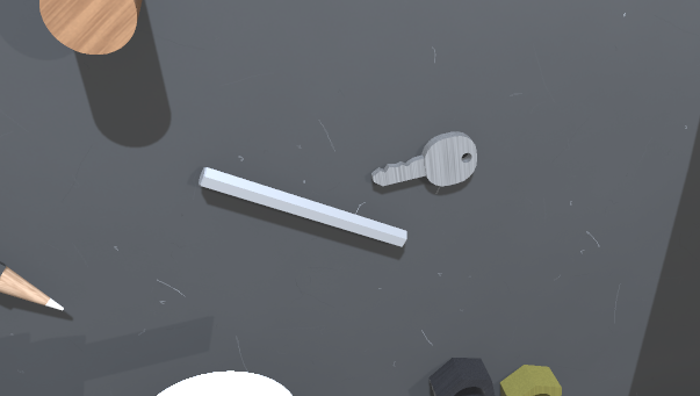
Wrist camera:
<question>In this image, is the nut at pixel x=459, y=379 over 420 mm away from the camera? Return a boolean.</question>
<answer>false</answer>
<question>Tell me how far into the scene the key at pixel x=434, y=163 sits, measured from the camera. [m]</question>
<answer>0.224 m</answer>
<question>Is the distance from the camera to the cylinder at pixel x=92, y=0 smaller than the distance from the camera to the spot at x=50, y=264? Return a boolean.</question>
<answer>true</answer>
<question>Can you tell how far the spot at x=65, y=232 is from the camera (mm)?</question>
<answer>214 mm</answer>
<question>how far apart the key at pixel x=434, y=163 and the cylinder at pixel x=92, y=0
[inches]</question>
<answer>4.7 in</answer>
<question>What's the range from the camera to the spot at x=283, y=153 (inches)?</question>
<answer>8.4 in</answer>
